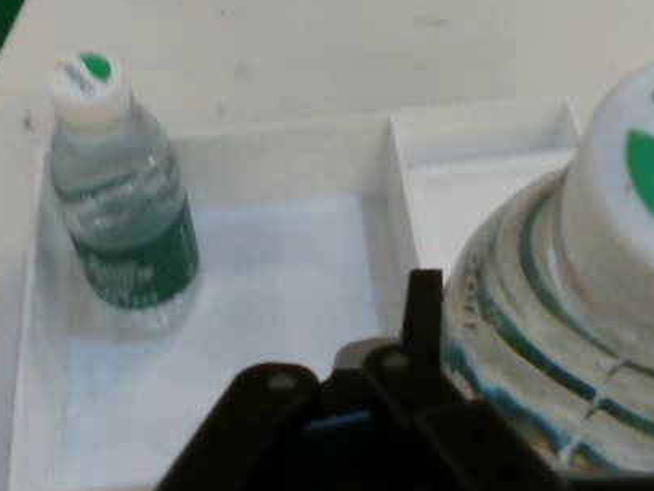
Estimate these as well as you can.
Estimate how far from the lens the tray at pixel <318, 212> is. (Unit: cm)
59.7
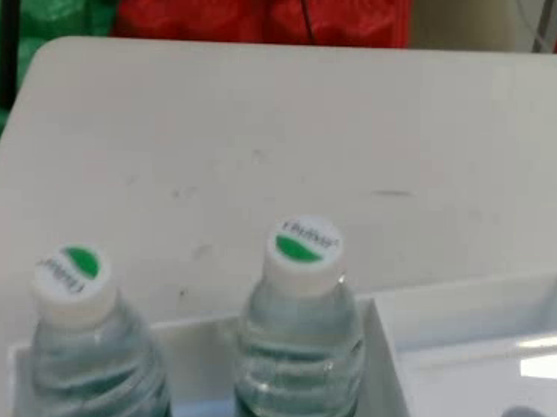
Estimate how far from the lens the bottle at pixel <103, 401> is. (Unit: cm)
38.4
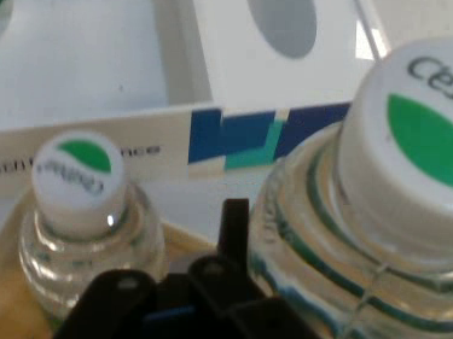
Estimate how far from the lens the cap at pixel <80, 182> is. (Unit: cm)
24.6
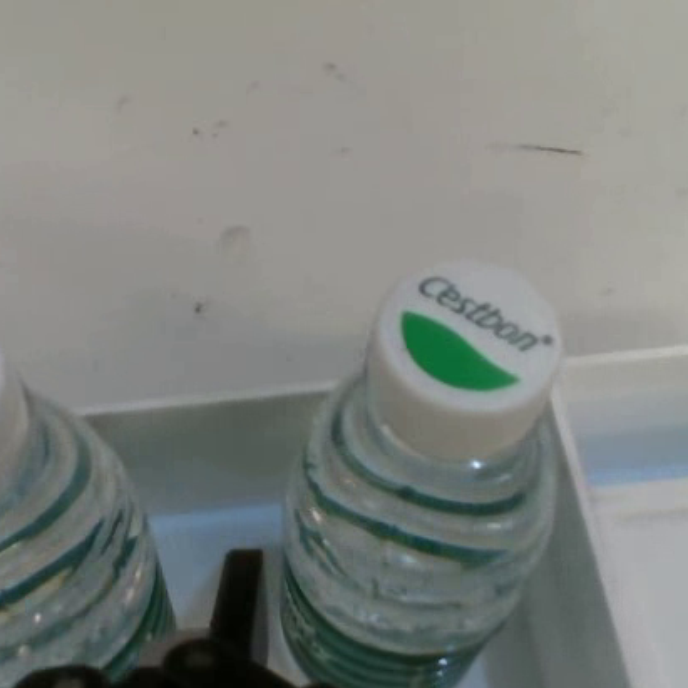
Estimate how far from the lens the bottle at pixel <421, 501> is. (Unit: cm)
19.3
